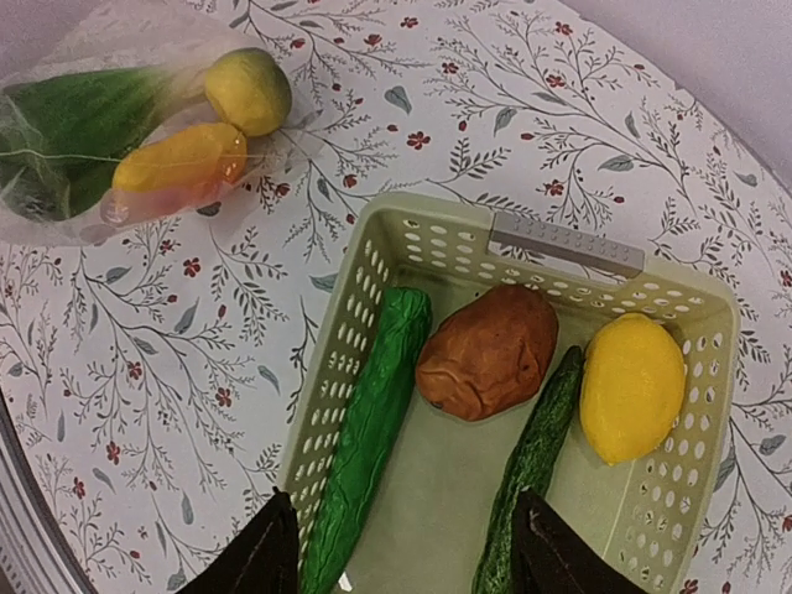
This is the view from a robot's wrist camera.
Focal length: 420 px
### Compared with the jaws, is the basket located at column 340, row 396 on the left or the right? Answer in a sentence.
With the gripper as reference, the basket located at column 340, row 396 sits to the left.

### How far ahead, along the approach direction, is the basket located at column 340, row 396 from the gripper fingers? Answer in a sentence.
Moving straight along its axis, the tool tip reaches the level of the basket located at column 340, row 396 after 0.119 m.

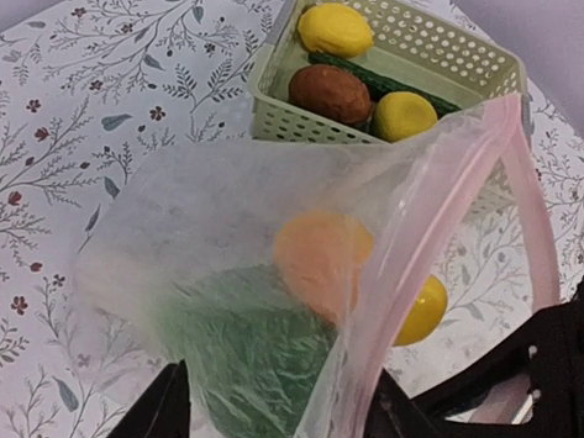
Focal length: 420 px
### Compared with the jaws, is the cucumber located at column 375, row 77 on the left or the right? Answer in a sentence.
With the gripper as reference, the cucumber located at column 375, row 77 sits to the right.

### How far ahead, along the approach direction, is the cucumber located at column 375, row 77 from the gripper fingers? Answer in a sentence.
Moving straight along its axis, the tool tip reaches the level of the cucumber located at column 375, row 77 after 0.400 m.

